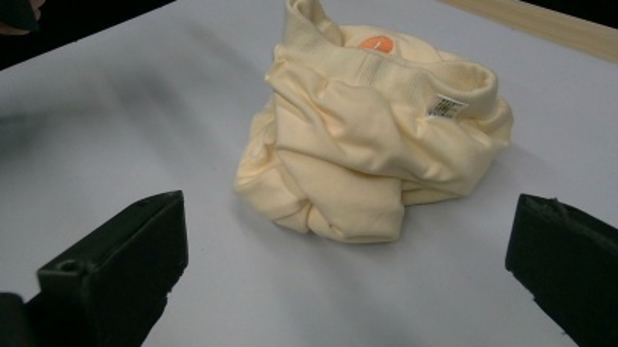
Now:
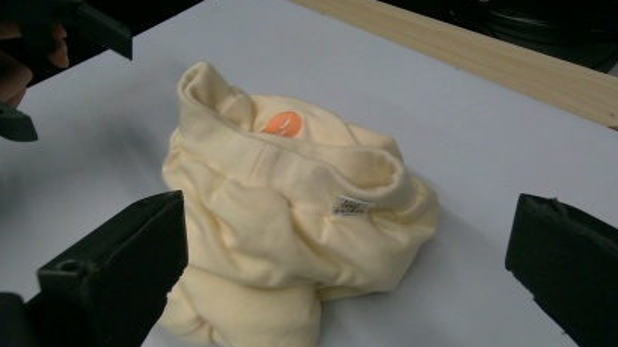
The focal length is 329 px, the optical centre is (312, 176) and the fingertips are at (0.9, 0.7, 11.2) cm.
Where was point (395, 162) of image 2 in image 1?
[487, 70]
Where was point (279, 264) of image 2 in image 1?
[381, 151]
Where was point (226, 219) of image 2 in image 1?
[335, 111]
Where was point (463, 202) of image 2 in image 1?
[525, 135]
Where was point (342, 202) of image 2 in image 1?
[439, 102]
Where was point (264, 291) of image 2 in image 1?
[363, 178]
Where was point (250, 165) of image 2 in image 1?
[355, 70]
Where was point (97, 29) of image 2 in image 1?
out of view
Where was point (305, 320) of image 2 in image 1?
[396, 206]
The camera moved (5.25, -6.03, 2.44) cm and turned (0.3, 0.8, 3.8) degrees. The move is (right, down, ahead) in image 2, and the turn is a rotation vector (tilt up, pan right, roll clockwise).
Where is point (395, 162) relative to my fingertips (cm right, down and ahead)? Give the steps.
In image 1: (487, 70)
Lens distortion: small
Without the rotation = (487, 70) rotated by (-0.3, -0.8, -3.8) degrees = (474, 62)
Parallax in y = 62 - 162 = -100 px
Pixels from centre = 62 - 176 = -114 px
Depth = (focal length × move down - pixels from centre × move ahead) / parallax = (329 × (-6.03) - (-114) × 2.44) / (-100) = (-1983.87 - (-278.16)) / (-100) = -1705.71 / (-100) = 17.1 cm
Right of the camera = (x - centre x) × depth / focal length = (395 - 312) × 17.1 / 329 = 4.3 cm
Down from the camera = (y - centre y) × depth / focal length = (162 - 176) × 17.1 / 329 = -0.7 cm
Offset = (right, down, depth) - fingertips = (4.3, -0.7, 17.1) - (0.9, 0.7, 11.2) = (3.4, -1.4, 5.9) cm
Between the fingers? no
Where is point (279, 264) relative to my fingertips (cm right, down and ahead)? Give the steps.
In image 1: (381, 151)
Lens distortion: small
Without the rotation = (381, 151) rotated by (-0.3, -0.8, -3.8) degrees = (374, 148)
Parallax in y = 148 - 264 = -116 px
Pixels from centre = 148 - 176 = -28 px
Depth = (focal length × move down - pixels from centre × move ahead) / parallax = (329 × (-6.03) - (-28) × 2.44) / (-116) = (-1983.87 - (-68.32)) / (-116) = -1915.55 / (-116) = 16.5 cm
Right of the camera = (x - centre x) × depth / focal length = (279 - 312) × 16.5 / 329 = -1.7 cm
Down from the camera = (y - centre y) × depth / focal length = (264 - 176) × 16.5 / 329 = 4.4 cm
Offset = (right, down, depth) - fingertips = (-1.7, 4.4, 16.5) - (0.9, 0.7, 11.2) = (-2.6, 3.7, 5.3) cm
Between the fingers? no
